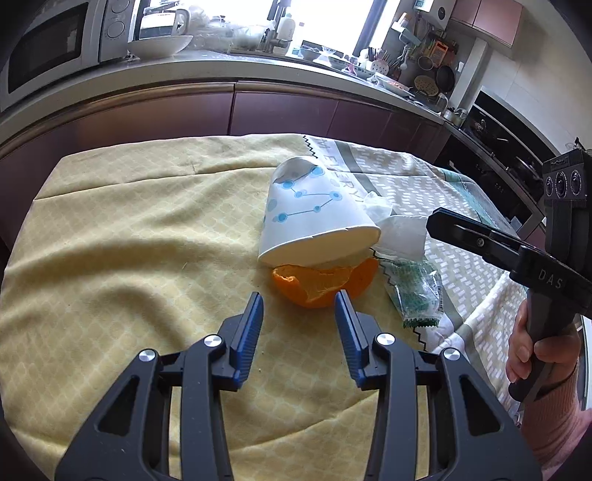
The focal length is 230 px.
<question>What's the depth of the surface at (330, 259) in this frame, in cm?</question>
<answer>15.9 cm.</answer>
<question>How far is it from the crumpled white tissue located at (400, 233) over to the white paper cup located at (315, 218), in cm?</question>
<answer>7.7 cm.</answer>
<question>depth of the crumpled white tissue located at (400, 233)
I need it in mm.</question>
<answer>173 mm.</answer>
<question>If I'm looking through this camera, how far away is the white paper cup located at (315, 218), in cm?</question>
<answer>14.9 cm.</answer>
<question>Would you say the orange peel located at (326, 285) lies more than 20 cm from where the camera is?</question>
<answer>Nope.</answer>
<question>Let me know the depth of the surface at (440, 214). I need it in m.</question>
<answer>0.128 m.</answer>
